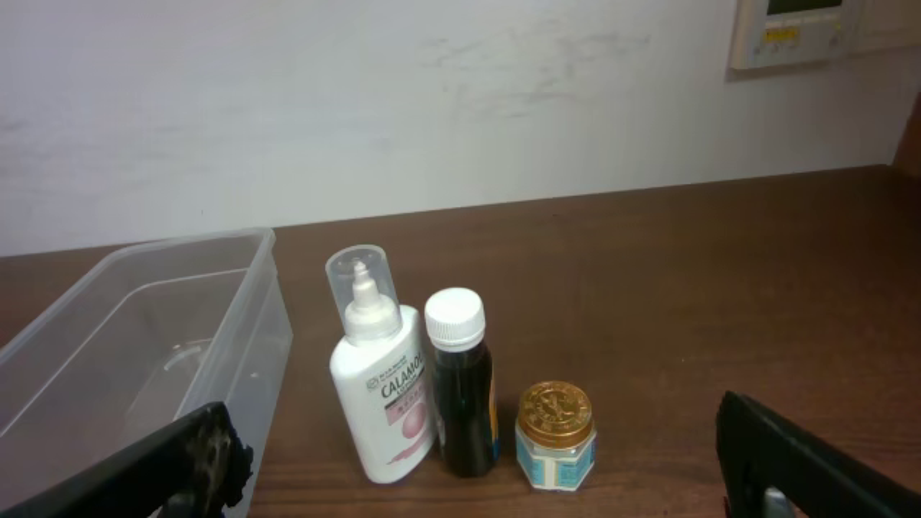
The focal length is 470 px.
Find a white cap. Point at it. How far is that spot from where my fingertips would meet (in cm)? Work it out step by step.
Where the fingertips would meet: at (455, 428), depth ≈ 9.5 cm
White cap: at (455, 317), depth ≈ 22.8 cm
Ahead = object depth − fingertip depth = 22.8 − 9.5 = 13.3 cm
Right of the fingertips ≈ 0.0 cm
Down from the fingertips ≈ -0.6 cm
Distance = √(ahead² + right² + down²) = √(13.3² + 0.0² + (-0.6)²) = 13.3 cm
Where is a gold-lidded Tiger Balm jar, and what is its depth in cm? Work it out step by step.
Pixel: (554, 426)
Opposite edges: (556, 382), (556, 489)
Size in the image = 489 − 382 = 107 px
Actual size ≈ 5.8 cm
Depth = focal length × actual size ÷ size in the image = 470 × 5.8 ÷ 107 = 25.5 cm
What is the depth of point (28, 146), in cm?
58.5
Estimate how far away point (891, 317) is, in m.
0.354
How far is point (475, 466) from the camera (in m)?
0.268
